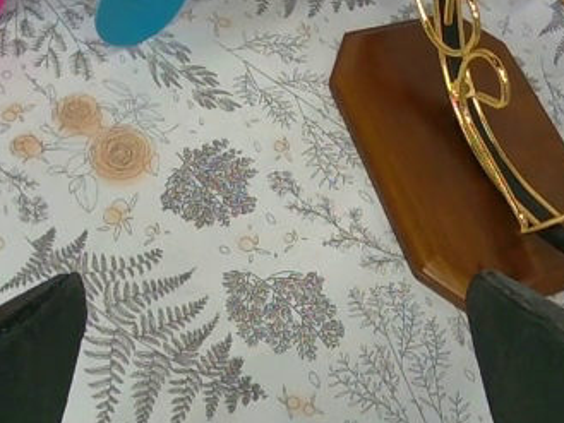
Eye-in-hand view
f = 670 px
1. Compute the depth of pixel (151, 149) in camera coordinates.
I'd estimate 421 mm.
2. Compute the depth of pixel (78, 410) in camera coordinates.
I'd estimate 349 mm.
3. Compute the depth of pixel (162, 12) in camera coordinates.
I'd estimate 448 mm.
4. Compute the depth of pixel (324, 146) in camera coordinates.
I'd estimate 438 mm.
5. Compute the depth of pixel (458, 250) in camera coordinates.
I'd estimate 401 mm.
